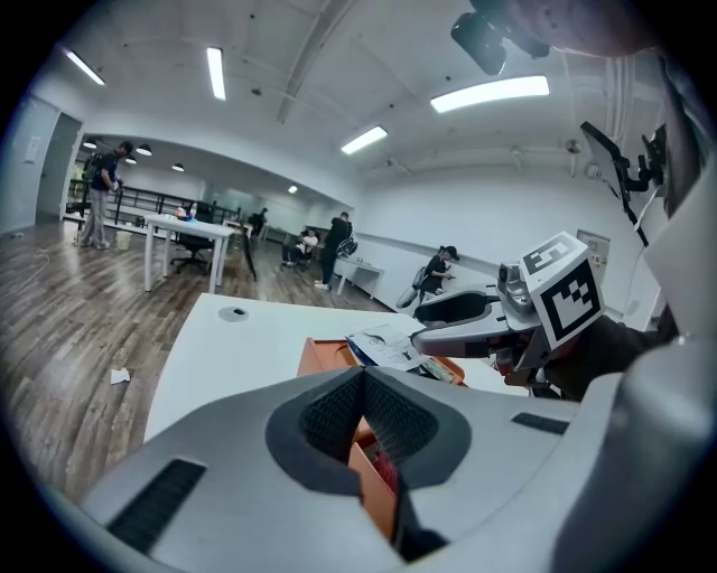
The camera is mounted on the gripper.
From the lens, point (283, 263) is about 4024 millimetres away.
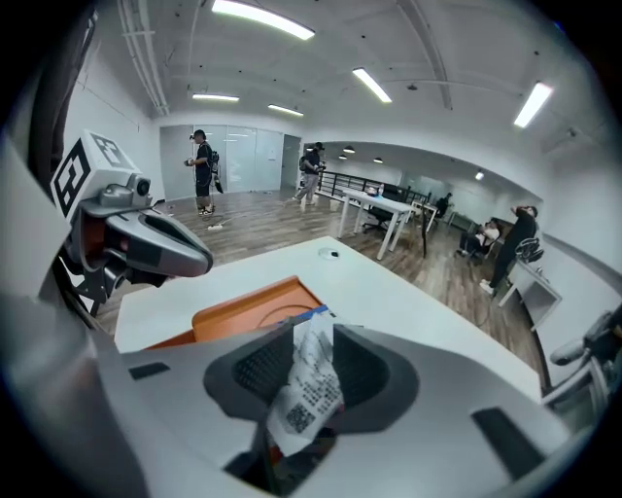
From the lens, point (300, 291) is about 185 millimetres away.
